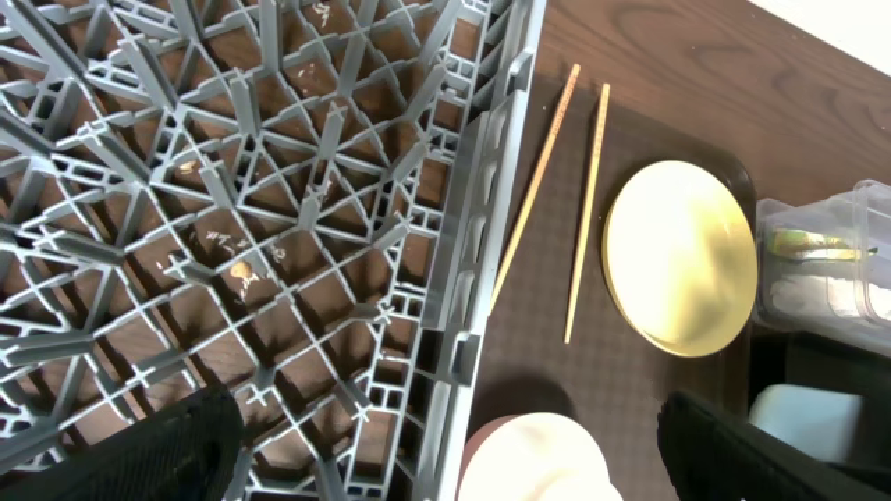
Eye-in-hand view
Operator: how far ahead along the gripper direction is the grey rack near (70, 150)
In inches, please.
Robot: 8.1
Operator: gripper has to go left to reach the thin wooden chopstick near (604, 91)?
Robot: no
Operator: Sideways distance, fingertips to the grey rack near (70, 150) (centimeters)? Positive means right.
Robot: -23.6
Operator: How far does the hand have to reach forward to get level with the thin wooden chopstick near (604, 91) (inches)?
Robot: 14.7
